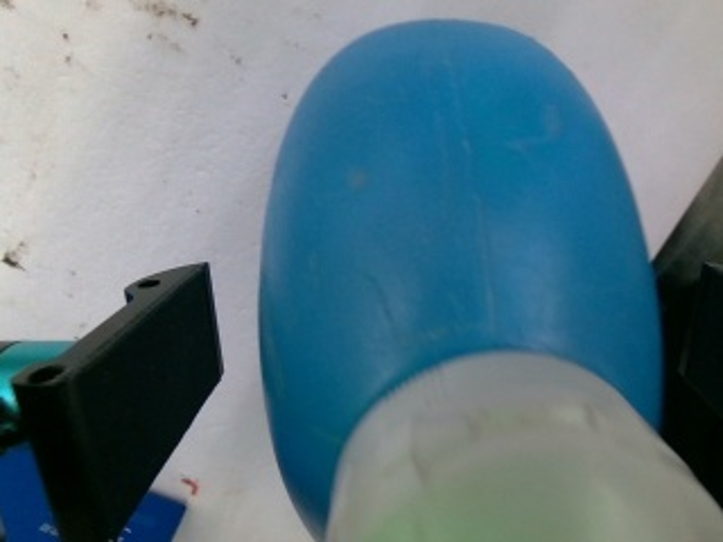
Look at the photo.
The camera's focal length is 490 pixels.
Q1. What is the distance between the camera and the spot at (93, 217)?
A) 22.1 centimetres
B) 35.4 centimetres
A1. A

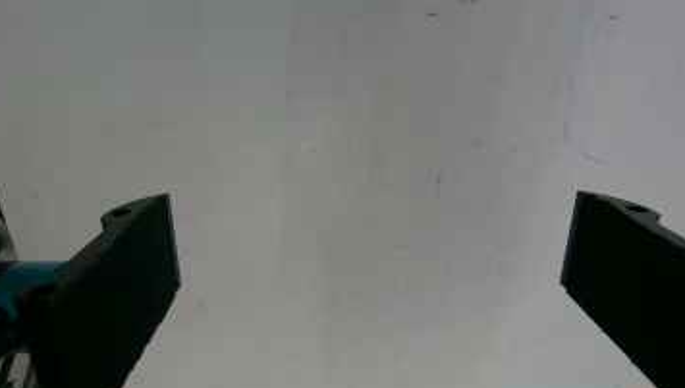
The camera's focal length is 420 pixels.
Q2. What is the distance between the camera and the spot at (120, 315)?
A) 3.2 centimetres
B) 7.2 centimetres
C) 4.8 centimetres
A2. B

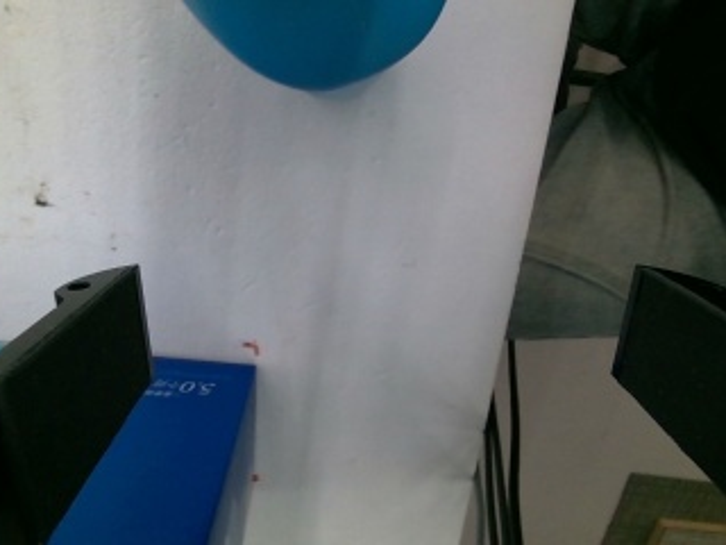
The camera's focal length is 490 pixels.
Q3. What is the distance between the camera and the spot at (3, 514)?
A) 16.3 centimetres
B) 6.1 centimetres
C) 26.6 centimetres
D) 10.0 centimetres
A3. B

